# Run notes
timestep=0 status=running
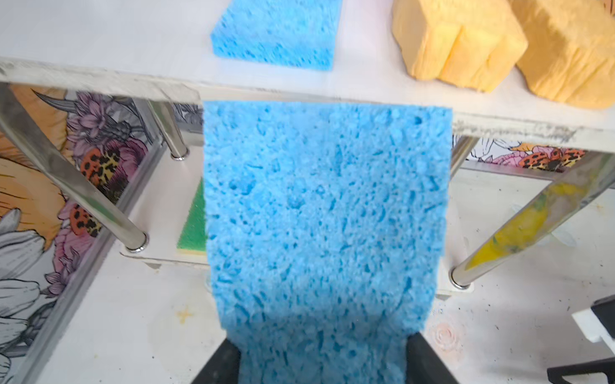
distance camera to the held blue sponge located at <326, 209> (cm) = 7.9
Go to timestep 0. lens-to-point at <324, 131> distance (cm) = 7.7
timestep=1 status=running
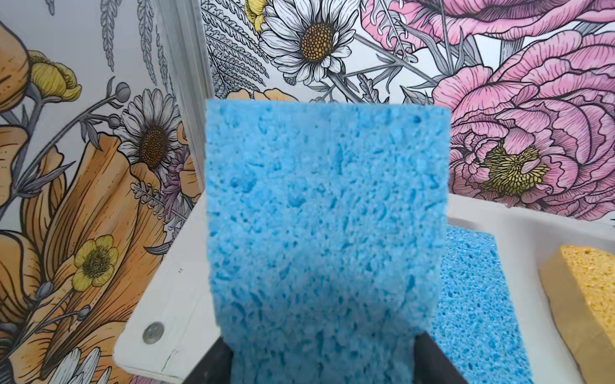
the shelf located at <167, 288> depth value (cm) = 21.5
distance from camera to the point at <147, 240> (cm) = 41.8
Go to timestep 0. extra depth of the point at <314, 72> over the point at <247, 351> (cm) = 9.0
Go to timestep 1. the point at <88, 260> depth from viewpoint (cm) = 32.4
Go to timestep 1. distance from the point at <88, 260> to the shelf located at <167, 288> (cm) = 17.4
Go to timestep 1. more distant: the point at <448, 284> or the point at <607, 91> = point at <607, 91>
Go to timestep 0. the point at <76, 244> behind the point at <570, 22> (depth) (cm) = 34.0
